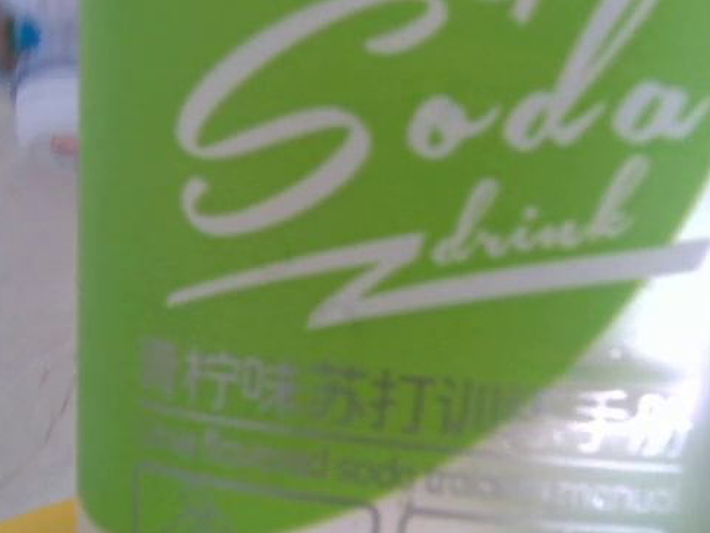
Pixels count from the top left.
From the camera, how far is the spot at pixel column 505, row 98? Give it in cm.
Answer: 5.2 centimetres
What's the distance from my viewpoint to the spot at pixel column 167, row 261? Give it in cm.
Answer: 5.5 centimetres
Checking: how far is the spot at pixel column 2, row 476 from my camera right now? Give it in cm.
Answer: 16.8 centimetres
